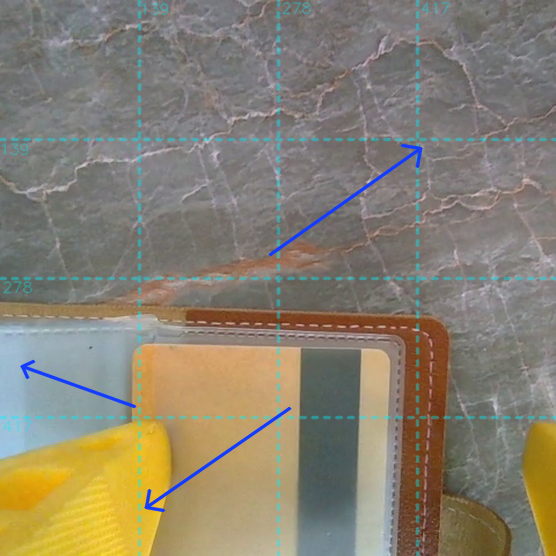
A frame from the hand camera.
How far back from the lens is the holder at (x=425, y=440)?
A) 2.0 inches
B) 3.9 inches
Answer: B
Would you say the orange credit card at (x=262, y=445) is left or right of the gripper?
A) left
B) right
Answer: A
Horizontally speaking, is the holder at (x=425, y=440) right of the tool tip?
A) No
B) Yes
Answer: B
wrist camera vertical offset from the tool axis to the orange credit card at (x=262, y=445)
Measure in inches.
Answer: Down: 0.1 inches.
